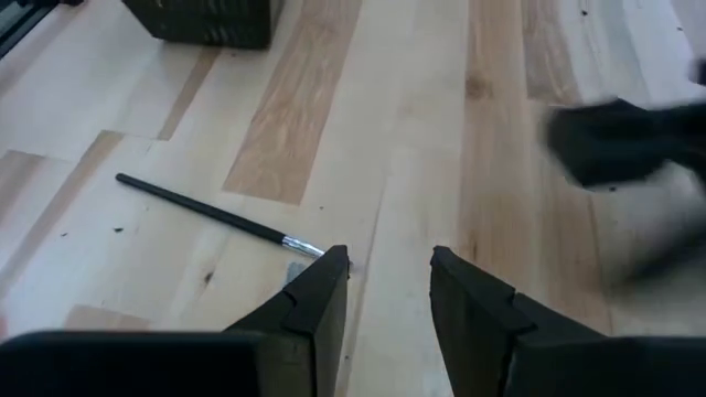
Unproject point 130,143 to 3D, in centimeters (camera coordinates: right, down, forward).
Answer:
(-13.5, -3.4, 21.6)

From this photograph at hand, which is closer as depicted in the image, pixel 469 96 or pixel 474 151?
pixel 474 151

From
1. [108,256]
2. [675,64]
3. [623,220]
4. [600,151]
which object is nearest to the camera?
[600,151]

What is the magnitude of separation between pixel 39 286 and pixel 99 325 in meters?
0.039

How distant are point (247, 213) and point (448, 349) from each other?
0.139 meters

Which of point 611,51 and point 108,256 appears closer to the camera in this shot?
point 108,256

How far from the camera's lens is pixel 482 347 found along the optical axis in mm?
69

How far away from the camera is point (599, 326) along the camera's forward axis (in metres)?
0.171

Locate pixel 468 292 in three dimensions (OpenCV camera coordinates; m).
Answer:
(0.024, 0.019, 0.074)

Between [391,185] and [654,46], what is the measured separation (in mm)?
254

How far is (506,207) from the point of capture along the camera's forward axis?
0.203 metres

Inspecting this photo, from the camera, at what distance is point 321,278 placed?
81 mm

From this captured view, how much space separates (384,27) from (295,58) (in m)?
0.078

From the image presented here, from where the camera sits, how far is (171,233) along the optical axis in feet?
0.618

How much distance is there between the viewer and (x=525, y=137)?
0.229 m

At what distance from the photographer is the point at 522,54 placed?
27.0 cm

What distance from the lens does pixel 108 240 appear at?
0.607 feet
